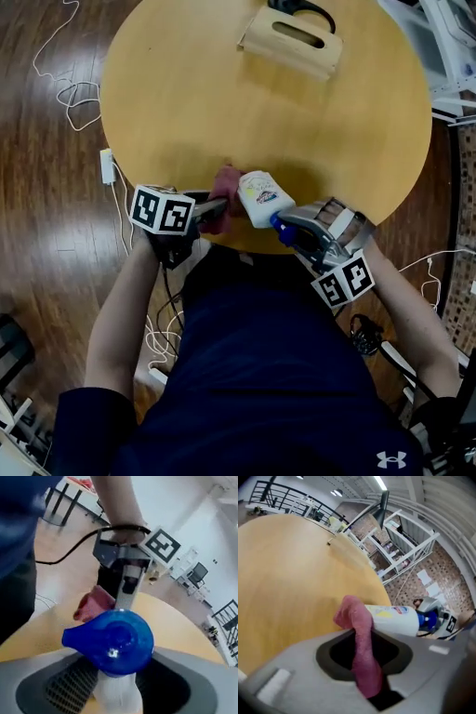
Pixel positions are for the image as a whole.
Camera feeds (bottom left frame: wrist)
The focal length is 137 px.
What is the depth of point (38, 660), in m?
0.061
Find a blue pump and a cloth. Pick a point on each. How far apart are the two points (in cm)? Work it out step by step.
Blue pump: pixel (110, 641), depth: about 7.5 cm
Cloth: pixel (95, 602), depth: about 23.0 cm
Gap in the image plane: about 3.5 cm
Depth gap = 23.0 - 7.5 = 15.5 cm
Distance = sqrt(gap in the image plane^2 + depth gap^2) = sqrt(3.5^2 + 15.5^2) = 15.9 cm
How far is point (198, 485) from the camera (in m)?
3.057
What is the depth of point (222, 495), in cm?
282.7
